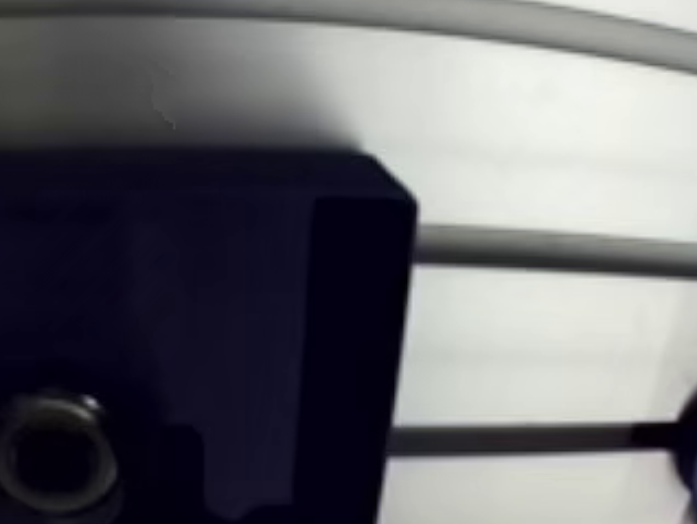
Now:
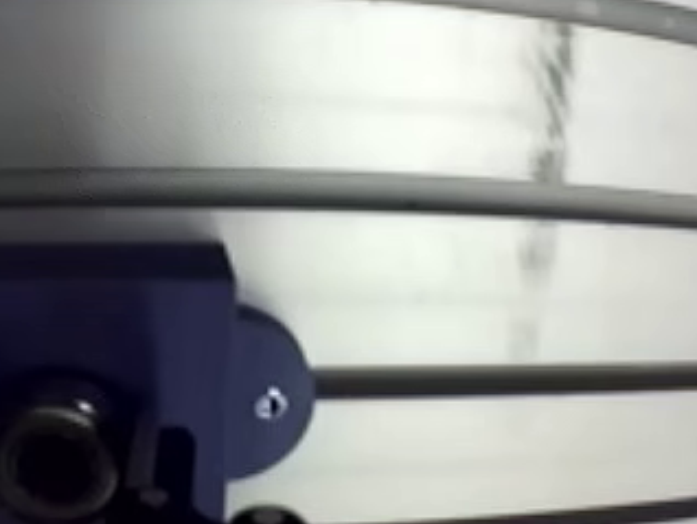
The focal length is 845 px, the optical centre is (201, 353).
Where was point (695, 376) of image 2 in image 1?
out of view
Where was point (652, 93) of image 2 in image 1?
out of view
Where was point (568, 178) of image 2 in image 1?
out of view
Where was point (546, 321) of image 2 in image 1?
out of view
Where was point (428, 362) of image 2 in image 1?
out of view
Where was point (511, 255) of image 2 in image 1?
out of view
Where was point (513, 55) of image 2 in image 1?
out of view
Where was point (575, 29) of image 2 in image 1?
out of view
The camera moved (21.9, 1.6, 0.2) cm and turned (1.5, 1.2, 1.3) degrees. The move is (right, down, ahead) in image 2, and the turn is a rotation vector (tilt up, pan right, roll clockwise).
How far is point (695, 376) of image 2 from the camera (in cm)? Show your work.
In image 1: out of view, so can't triangulate
Depth: about 22.5 cm
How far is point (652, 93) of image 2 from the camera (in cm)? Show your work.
In image 1: out of view, so can't triangulate
Depth: about 18.3 cm
